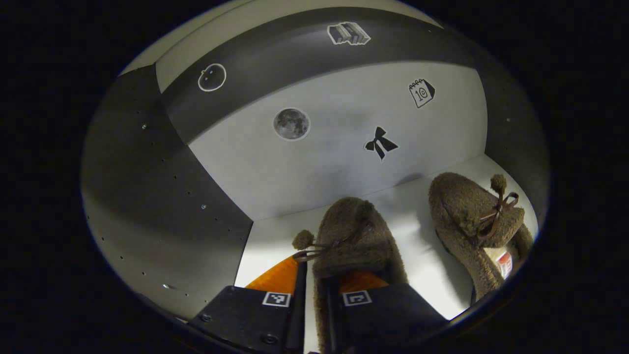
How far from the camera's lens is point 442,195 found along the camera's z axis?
0.120 metres

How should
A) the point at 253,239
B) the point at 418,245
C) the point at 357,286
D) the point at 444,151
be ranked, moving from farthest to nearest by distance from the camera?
the point at 253,239 > the point at 444,151 > the point at 418,245 > the point at 357,286

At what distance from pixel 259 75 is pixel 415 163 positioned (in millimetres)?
240

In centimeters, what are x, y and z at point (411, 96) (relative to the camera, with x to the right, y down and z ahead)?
(11.4, -11.1, 13.4)

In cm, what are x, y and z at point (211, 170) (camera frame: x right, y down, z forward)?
(-15.6, -1.5, 20.1)

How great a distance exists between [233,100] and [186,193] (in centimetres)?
14.8

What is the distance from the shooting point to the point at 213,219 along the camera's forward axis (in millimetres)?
191

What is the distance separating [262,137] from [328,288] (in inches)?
7.00

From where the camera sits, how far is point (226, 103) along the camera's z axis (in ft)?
0.462

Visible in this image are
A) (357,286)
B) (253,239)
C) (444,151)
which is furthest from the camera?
(253,239)

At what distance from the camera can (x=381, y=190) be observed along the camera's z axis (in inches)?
8.83

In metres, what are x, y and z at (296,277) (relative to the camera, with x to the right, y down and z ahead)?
(-0.012, 0.074, 0.086)

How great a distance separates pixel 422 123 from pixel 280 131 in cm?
18.0

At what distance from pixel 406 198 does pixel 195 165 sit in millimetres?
316

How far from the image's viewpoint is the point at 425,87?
0.122 metres

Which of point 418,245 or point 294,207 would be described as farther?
point 294,207

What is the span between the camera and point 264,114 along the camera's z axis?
15.4 centimetres

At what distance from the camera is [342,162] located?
0.195 m

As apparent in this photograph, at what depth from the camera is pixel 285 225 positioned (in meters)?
0.243

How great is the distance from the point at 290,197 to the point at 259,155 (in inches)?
3.40

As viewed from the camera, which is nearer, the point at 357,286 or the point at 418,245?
the point at 357,286

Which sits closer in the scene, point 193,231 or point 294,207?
point 193,231

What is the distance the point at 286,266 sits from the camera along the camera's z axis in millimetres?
103
